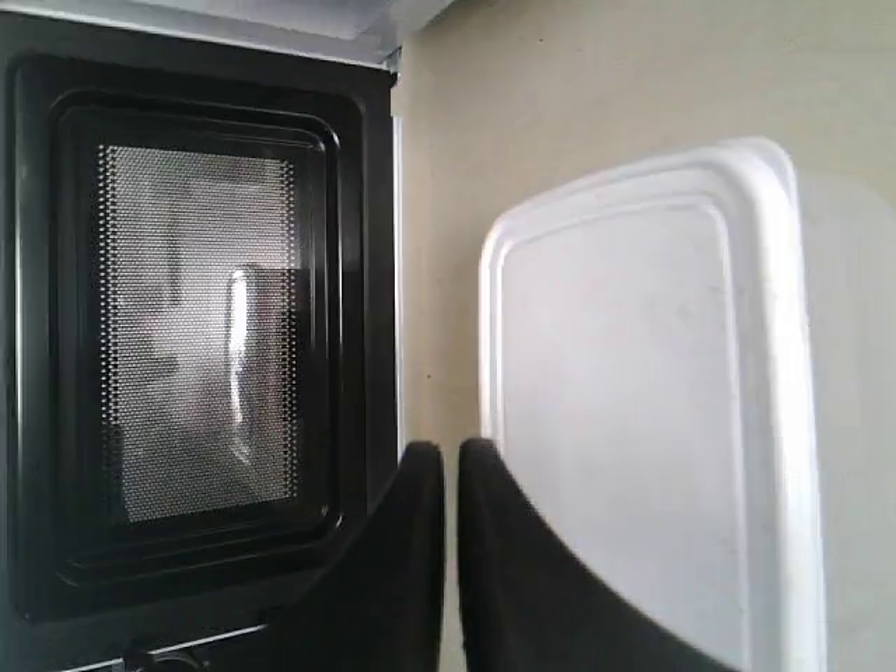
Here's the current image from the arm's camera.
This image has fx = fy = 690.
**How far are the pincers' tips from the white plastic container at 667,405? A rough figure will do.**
Approximately 0.10 meters.

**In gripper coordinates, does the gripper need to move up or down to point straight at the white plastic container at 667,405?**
Down.

